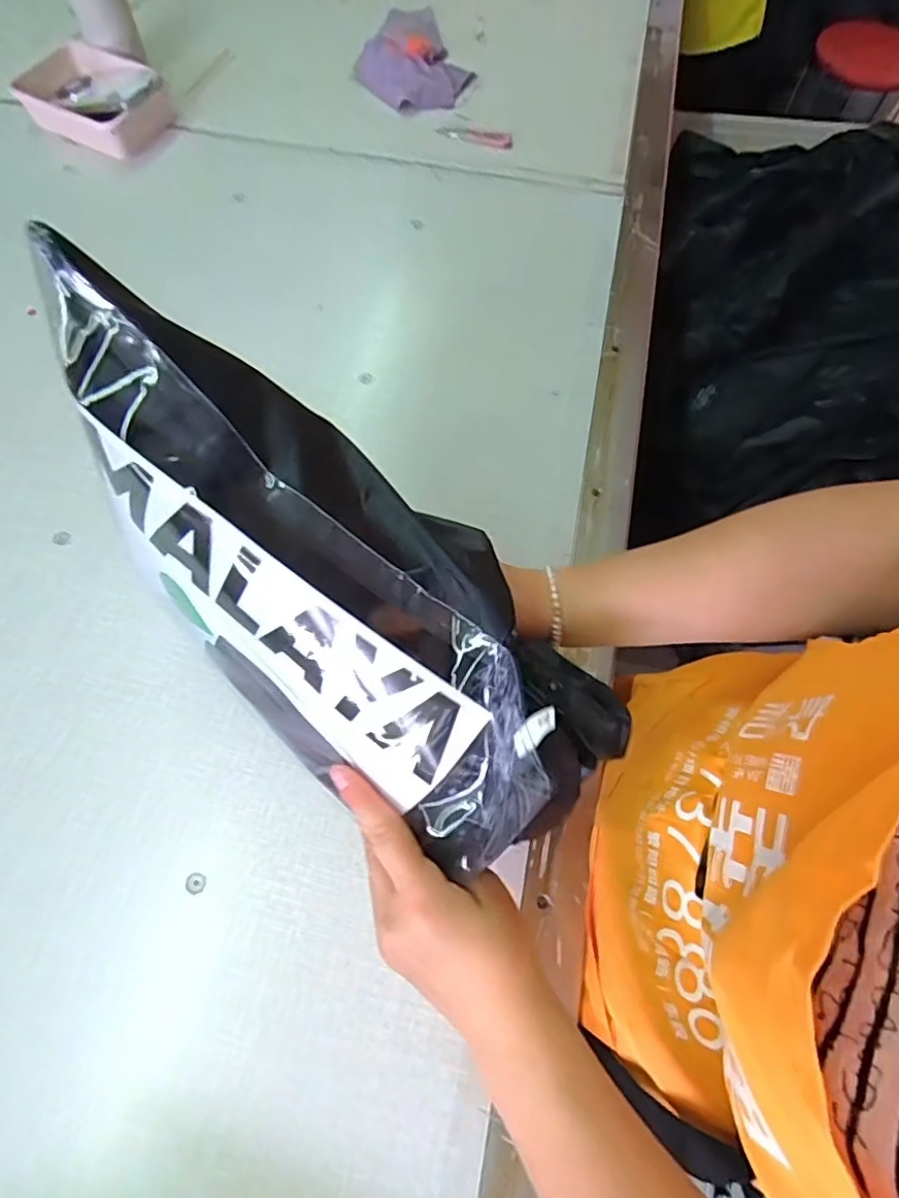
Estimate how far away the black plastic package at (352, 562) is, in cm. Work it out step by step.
Edges: (28, 221), (549, 826)
Physical span ≈ 36.7 cm
Span in the image = √((549 − 28)² + (826 − 221)²) = 798 px
Focal length ≈ 600 px
Depth = focal length × physical span ÷ span in the image = 600 × 36.7 ÷ 798 = 27.6 cm
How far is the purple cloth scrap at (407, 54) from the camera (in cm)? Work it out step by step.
Edges: (377, 32), (460, 97)
Physical span ≈ 14.7 cm
Span in the image = √((460 − 377)² + (97 − 32)²) = 105 px
Depth = focal length × physical span ÷ span in the image = 600 × 14.7 ÷ 105 = 84.0 cm
